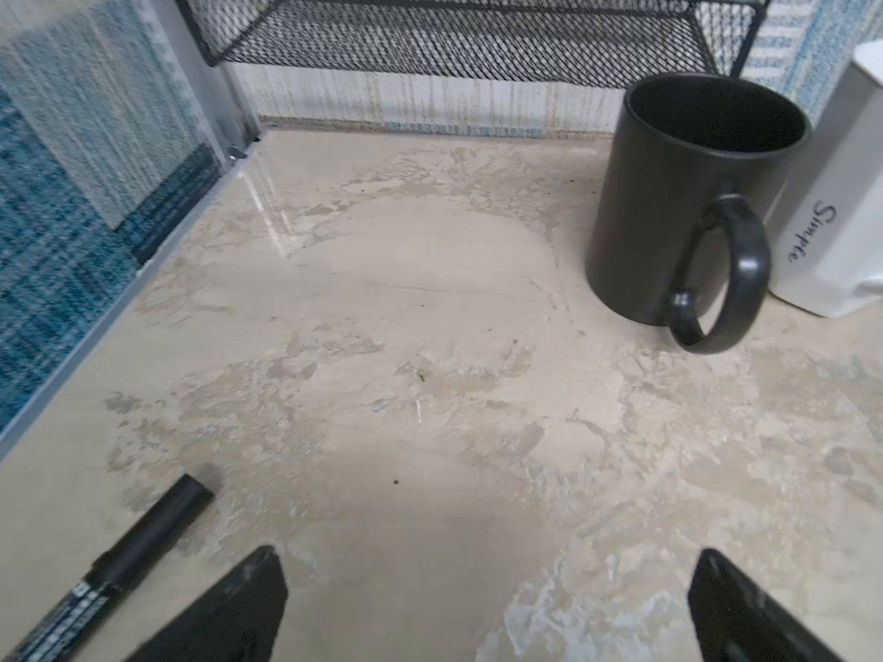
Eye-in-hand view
Operator: What distance is the black mug from the camera at?
A) 8.9 in B) 14.2 in
Robot: A
Operator: Does the black mug measure less than 4 in from side to side?
A) No B) Yes
Robot: B
Operator: How far apart, point to point, are the black mug at pixel [708, 132] and the black marker at pixel [121, 567]?
A) 21.7 in B) 12.7 in
Robot: B
